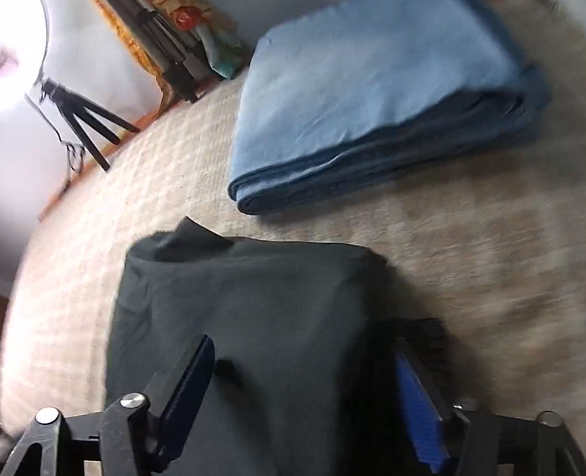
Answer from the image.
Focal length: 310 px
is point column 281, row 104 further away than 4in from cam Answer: yes
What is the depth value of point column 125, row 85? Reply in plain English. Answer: Its depth is about 18.3in.
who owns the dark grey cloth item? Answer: can't tell from the photo
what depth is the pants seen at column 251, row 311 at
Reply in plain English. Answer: 5.9in.
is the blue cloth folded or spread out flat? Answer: folded
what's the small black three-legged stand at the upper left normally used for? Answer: holding up a camera, phone or light
